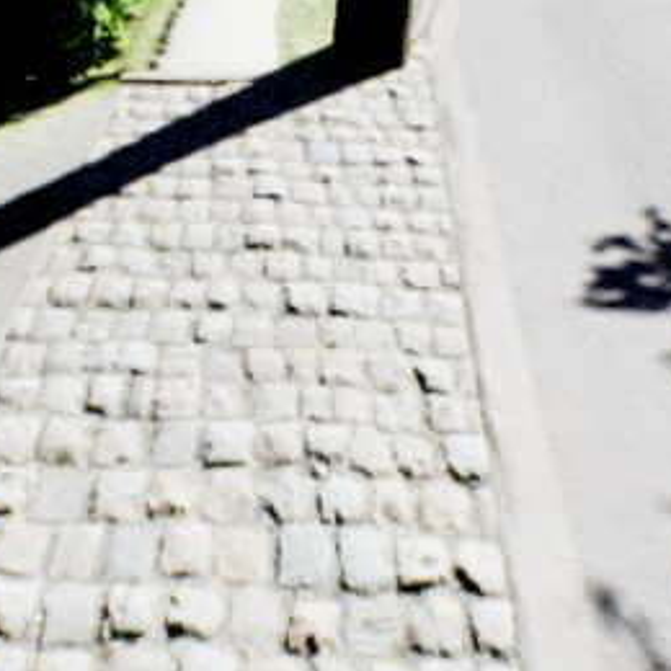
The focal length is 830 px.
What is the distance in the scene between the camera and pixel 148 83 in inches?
335

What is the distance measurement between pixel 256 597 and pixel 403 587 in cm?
76

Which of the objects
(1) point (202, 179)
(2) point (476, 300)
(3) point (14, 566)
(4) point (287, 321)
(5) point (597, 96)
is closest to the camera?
(3) point (14, 566)

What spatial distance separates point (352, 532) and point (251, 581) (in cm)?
61

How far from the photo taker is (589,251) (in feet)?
22.3

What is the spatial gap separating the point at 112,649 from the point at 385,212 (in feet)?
13.6

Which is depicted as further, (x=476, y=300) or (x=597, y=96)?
(x=597, y=96)

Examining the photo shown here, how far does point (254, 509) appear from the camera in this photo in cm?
469

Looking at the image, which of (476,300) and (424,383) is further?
(476,300)

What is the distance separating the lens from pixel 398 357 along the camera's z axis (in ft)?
18.7

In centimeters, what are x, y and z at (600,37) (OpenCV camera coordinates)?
(332, -381, 1024)

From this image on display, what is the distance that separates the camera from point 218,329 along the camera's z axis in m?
5.74

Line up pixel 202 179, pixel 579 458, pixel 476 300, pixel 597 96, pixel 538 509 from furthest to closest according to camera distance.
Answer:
1. pixel 597 96
2. pixel 202 179
3. pixel 476 300
4. pixel 579 458
5. pixel 538 509

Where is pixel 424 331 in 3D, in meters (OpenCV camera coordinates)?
(0.61, -0.06, 5.91)

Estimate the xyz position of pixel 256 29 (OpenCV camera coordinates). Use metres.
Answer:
(-0.97, -3.73, 9.58)

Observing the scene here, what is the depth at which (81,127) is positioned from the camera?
7.79 m

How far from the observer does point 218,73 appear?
8.65 m

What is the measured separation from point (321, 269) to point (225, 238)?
0.84 metres

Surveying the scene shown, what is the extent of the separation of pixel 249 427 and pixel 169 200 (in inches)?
104

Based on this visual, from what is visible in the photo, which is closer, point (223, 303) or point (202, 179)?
point (223, 303)

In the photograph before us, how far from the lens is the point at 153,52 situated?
895cm

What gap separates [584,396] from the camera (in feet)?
18.4

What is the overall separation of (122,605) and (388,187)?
4.32 m
